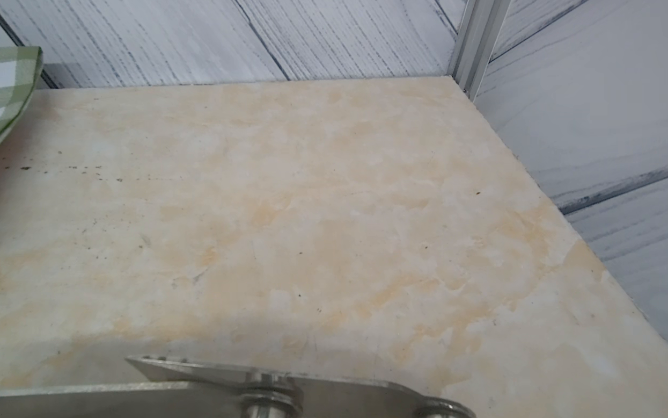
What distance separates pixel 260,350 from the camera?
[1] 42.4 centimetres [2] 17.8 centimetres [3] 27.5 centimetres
[2]
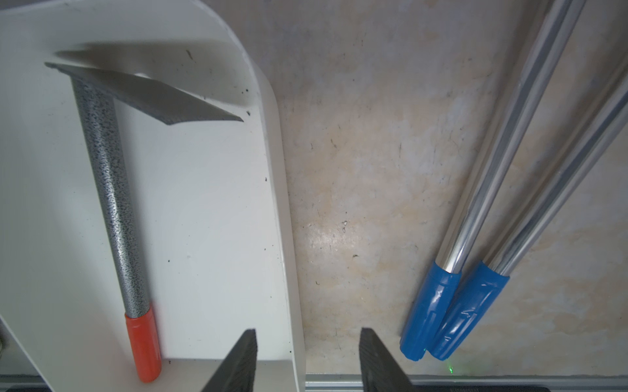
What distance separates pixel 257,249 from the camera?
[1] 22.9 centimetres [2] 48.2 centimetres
[1]
